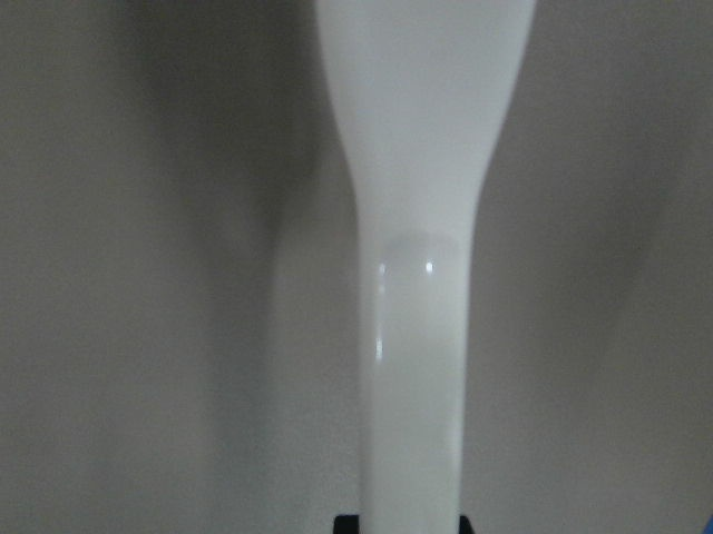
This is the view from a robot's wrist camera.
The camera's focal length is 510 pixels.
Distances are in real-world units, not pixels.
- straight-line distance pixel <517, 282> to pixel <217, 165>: 5.3 in
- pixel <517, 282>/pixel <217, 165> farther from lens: pixel <517, 282>
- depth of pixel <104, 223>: 7.6 in
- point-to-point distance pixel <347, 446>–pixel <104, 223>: 5.7 in
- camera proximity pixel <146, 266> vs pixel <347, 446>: pixel <146, 266>
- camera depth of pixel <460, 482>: 10.3 in
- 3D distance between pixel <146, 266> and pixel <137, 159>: 1.6 in
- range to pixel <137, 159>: 7.4 in
